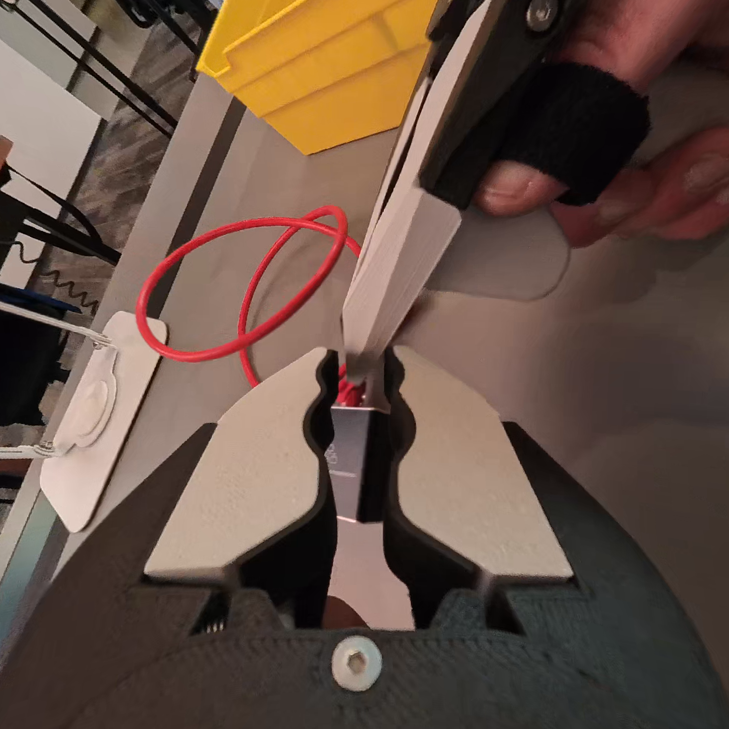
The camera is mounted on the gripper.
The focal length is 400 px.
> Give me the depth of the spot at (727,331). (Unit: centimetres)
The depth is 15.6 cm.
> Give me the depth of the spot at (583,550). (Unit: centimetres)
The depth is 6.5 cm.
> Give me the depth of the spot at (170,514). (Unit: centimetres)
The depth is 7.0 cm.
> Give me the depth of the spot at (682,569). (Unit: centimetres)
The depth is 13.9 cm.
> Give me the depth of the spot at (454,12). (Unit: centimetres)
The depth is 11.8 cm.
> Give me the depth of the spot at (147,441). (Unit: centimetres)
The depth is 36.5 cm.
